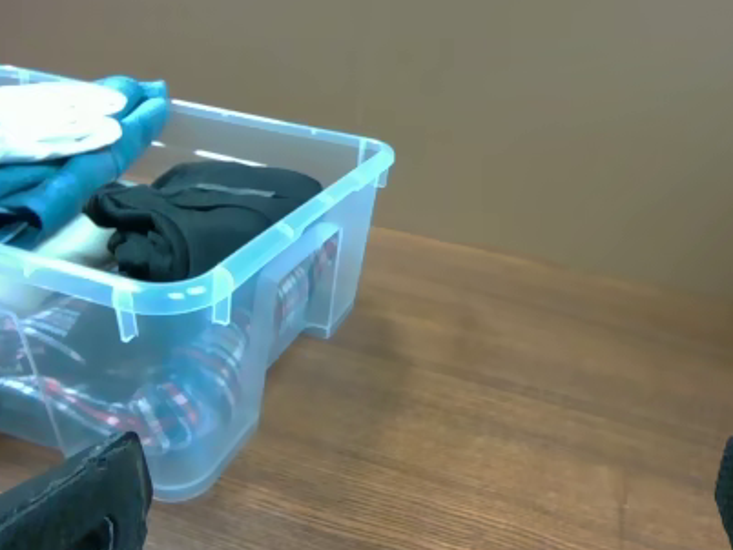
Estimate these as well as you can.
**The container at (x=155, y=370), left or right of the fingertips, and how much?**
13.3 cm left.

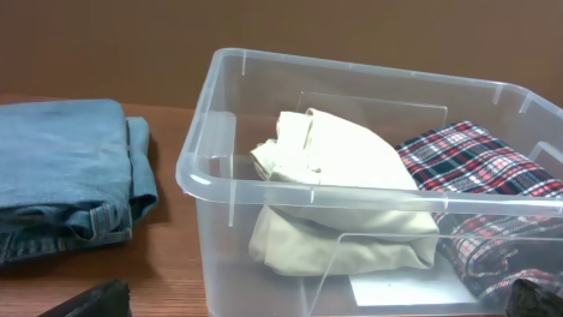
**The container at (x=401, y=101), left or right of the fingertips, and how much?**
9.5 cm right.

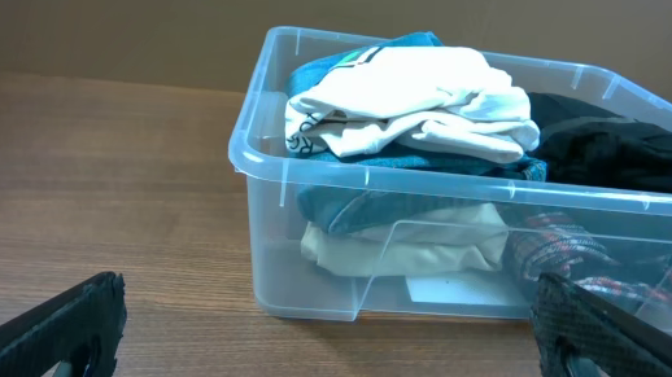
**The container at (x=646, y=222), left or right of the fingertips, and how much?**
18.1 cm right.

